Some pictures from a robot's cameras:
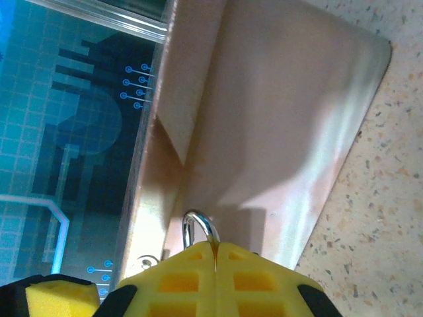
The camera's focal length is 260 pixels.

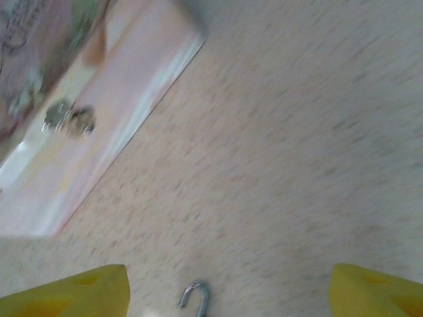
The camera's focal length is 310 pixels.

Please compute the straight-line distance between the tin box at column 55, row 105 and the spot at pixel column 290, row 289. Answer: Just about 194 millimeters.
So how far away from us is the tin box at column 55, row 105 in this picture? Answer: It's about 209 millimeters away.
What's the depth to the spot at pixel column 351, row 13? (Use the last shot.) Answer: The spot at pixel column 351, row 13 sits about 220 millimeters away.
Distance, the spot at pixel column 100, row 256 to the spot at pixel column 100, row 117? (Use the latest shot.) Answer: About 117 millimeters, straight-line.
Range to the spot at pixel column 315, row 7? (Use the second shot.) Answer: Roughly 234 millimeters.
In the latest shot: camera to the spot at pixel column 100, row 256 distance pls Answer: The spot at pixel column 100, row 256 sits about 266 millimeters away.
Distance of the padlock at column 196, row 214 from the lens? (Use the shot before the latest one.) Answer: The camera is 100 millimeters from the padlock at column 196, row 214.
